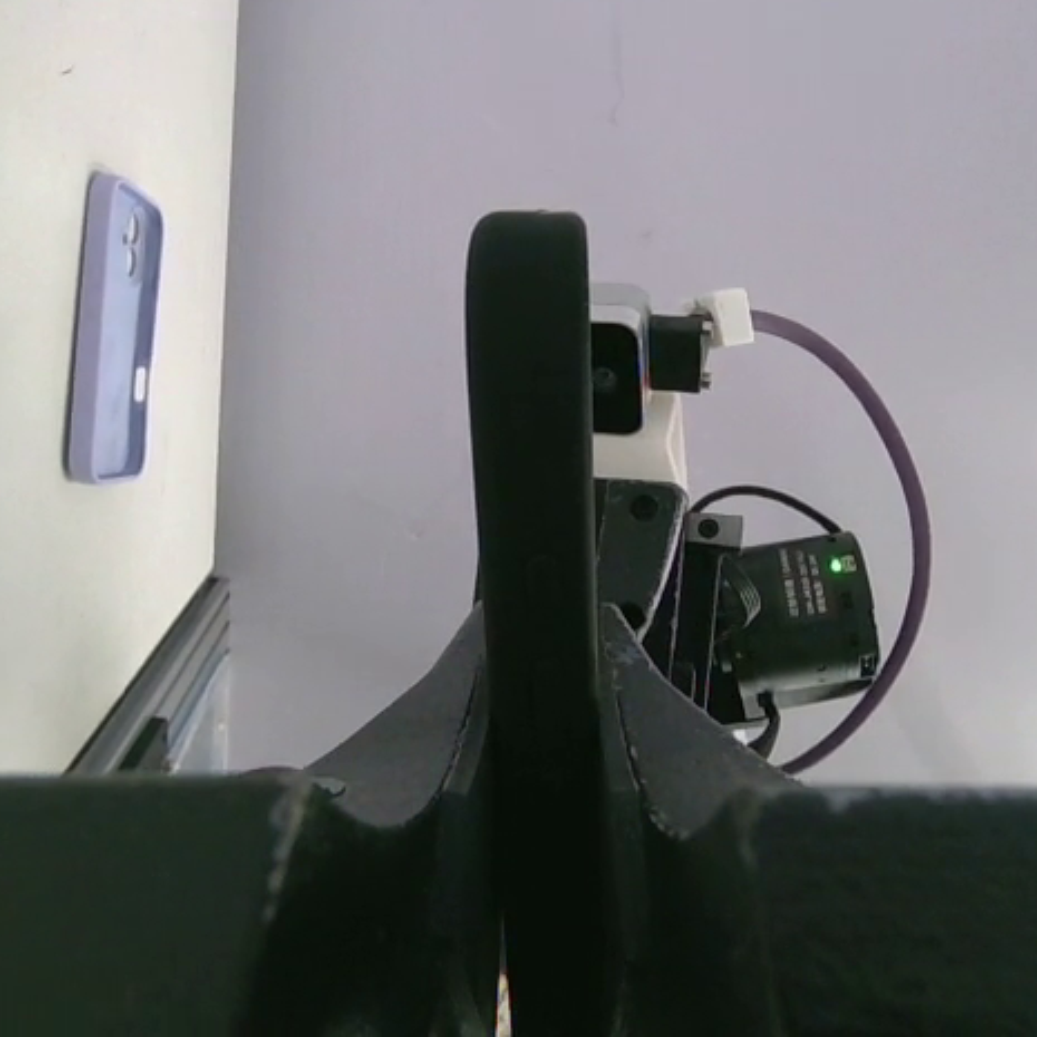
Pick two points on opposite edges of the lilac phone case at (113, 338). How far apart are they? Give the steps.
Physical size: about 15.1 cm
Endpoints: (102, 481), (127, 183)
Apparent size = sqrt((127 - 102)^2 + (481 - 183)^2) = 299 px
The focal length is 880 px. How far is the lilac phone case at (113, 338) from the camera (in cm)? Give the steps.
Depth = focal length * physical size / apparent size = 880 * 15.1 / 299 = 44.4 cm
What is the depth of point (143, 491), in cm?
53.2
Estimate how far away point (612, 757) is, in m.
0.083
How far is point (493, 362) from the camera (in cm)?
8.1
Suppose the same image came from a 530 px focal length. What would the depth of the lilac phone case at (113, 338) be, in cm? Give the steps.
Depth = focal length * physical size / apparent size = 530 * 15.1 / 299 = 26.8 cm
